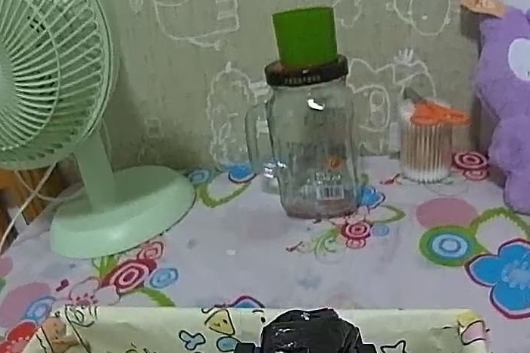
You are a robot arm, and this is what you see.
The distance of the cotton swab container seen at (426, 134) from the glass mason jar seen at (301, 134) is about 13.1 cm.
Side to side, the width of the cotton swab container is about 5.4 cm.
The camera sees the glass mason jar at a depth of 38.9 cm.
